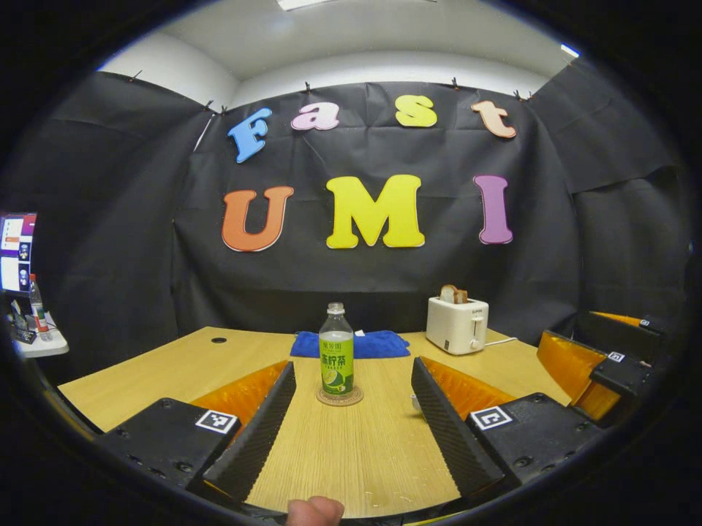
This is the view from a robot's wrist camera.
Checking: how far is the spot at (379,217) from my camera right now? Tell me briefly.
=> The depth is 79 cm.
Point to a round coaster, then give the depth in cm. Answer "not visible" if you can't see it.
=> (340,399), 35 cm
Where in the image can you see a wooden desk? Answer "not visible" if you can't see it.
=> (174,368)
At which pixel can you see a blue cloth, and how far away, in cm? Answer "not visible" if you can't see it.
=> (379,342), 64 cm
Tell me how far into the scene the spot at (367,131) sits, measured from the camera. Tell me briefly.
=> The depth is 83 cm.
